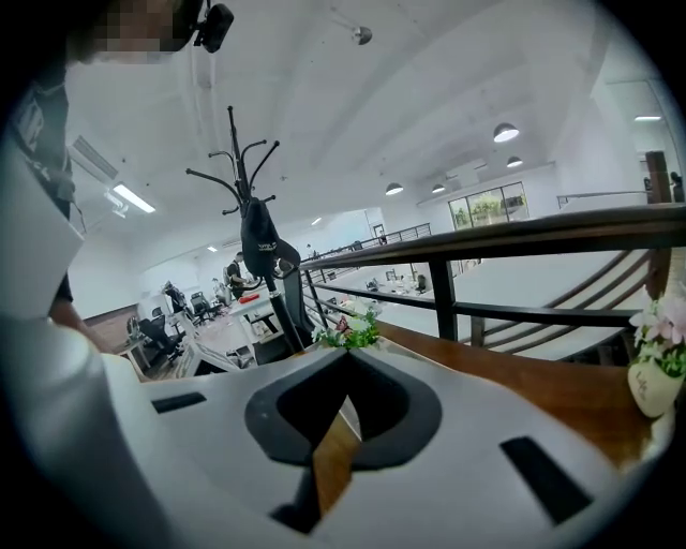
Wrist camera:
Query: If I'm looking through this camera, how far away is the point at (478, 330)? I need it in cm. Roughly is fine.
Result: 152 centimetres
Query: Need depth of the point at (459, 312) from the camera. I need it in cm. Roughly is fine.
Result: 44 centimetres
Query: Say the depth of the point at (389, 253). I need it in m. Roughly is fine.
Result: 0.58 metres
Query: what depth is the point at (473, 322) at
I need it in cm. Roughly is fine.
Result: 158 centimetres
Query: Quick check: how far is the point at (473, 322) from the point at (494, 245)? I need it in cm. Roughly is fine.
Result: 185 centimetres
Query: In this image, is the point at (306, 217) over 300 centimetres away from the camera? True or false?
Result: true
